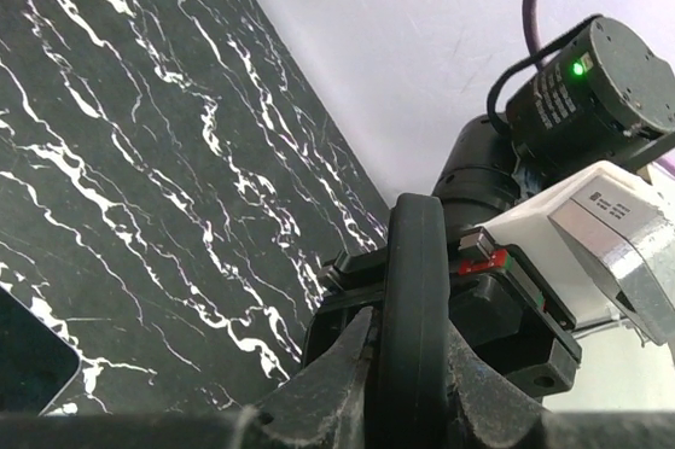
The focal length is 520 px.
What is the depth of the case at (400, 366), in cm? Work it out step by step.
Physical size ≈ 1.4 cm
Opposite edges: (372, 365), (446, 368)
Size in the image = √((446 - 372)² + (368 - 365)²) = 74 px
Depth = focal length · physical size / size in the image = 520 · 1.4 / 74 = 9.8 cm
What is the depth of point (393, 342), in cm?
9.5
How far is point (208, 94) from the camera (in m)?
0.529
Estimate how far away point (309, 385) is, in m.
0.088
